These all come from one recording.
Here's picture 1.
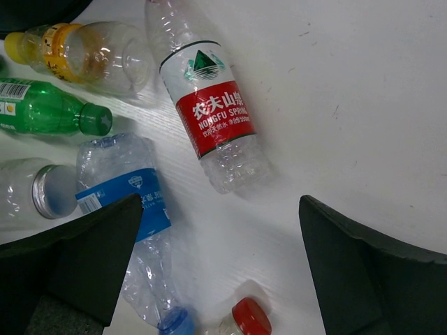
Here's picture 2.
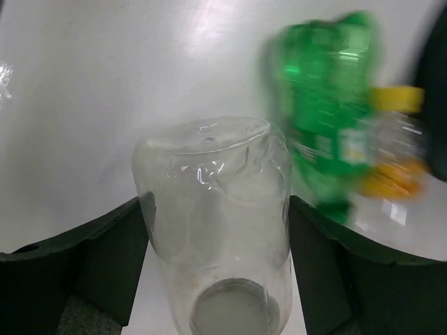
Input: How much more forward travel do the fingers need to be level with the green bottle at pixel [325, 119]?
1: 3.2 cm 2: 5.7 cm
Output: 2
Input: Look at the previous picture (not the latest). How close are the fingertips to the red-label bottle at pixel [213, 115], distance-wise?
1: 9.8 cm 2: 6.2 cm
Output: 1
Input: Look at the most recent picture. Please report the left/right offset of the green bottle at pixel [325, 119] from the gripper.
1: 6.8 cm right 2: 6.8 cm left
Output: 1
